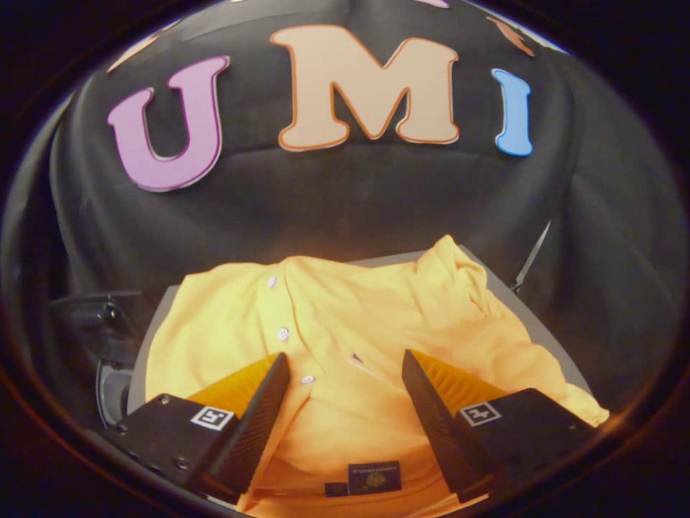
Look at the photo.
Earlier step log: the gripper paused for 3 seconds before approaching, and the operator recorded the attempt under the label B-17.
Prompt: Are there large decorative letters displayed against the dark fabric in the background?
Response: Yes, large decorative letters are displayed against the dark fabric.

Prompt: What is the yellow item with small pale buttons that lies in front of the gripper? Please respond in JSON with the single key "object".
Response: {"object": "shirt"}

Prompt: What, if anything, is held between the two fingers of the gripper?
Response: Nothing appears to be held

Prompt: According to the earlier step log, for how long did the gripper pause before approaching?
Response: 3 seconds

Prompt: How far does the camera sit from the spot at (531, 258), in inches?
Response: Roughly 29.5 inches.

